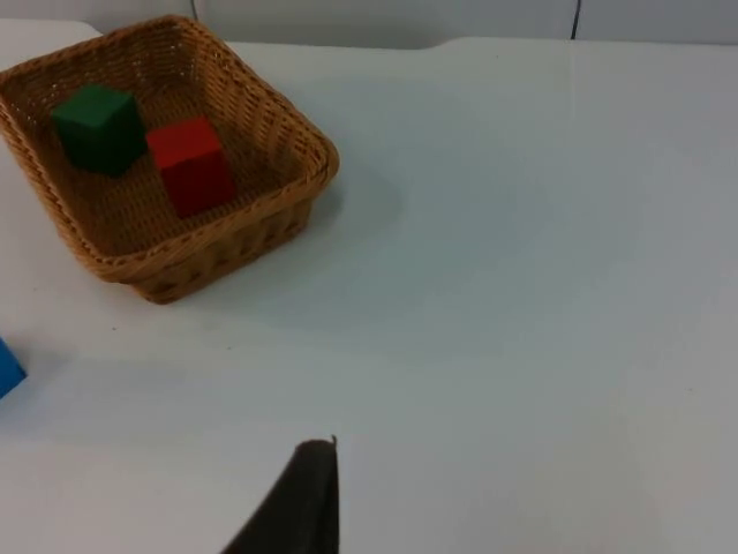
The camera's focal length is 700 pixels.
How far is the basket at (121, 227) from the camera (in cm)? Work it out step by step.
True size ≈ 19.7 cm
Opposite edges: (48, 212), (268, 85)
Size in pixels = √((268 - 48)² + (212 - 85)²) = 254 px
Distance from the camera = focal length · true size / size in pixels = 700 · 19.7 / 254 = 54.3 cm
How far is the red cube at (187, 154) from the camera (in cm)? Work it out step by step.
True size ≈ 6.8 cm
Opposite edges: (176, 124), (208, 208)
Size in pixels = √((208 - 176)² + (208 - 124)²) = 90 px
Distance from the camera = focal length · true size / size in pixels = 700 · 6.8 / 90 = 52.9 cm
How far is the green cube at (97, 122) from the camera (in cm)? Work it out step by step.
True size ≈ 7.6 cm
Opposite edges: (85, 87), (117, 176)
Size in pixels = √((117 - 85)² + (176 - 87)²) = 95 px
Distance from the camera = focal length · true size / size in pixels = 700 · 7.6 / 95 = 56.0 cm
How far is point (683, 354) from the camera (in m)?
0.462
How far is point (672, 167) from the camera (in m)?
0.582
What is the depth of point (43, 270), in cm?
54.0
